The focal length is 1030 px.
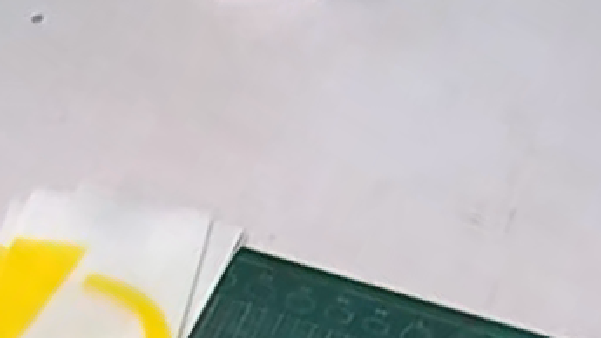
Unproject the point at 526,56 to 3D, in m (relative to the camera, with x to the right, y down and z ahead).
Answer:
(0.169, -0.084, 0.760)

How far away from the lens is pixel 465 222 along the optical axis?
0.65 m

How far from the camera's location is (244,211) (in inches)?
25.59

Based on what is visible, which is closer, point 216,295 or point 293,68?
point 216,295

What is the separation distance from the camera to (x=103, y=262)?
615 millimetres

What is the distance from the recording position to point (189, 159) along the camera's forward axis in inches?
26.61

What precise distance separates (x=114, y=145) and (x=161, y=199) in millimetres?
59

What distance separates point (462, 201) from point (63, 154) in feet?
0.86

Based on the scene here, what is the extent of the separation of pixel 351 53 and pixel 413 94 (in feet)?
0.21

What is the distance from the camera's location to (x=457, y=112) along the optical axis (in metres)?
0.73

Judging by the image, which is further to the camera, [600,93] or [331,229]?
[600,93]

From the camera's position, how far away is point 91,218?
636 millimetres

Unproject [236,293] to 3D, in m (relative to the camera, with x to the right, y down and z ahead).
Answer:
(-0.038, 0.073, 0.607)

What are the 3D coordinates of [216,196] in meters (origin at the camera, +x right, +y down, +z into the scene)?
(-0.053, 0.017, 0.657)

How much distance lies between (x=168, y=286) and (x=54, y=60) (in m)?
0.24

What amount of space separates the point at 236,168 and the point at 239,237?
5.9 centimetres

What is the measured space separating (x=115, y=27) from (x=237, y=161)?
0.575 ft

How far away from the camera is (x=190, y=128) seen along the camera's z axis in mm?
697

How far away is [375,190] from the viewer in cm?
67.1

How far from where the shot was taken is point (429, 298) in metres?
0.61

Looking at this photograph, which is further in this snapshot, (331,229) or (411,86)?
(411,86)
